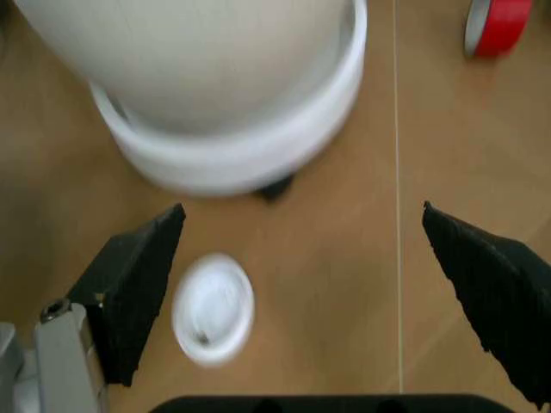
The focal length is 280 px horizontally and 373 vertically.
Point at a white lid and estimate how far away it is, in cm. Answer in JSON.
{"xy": [213, 307], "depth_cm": 33.3}
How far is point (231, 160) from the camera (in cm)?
32.1
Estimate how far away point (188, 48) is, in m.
0.230
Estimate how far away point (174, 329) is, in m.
0.328
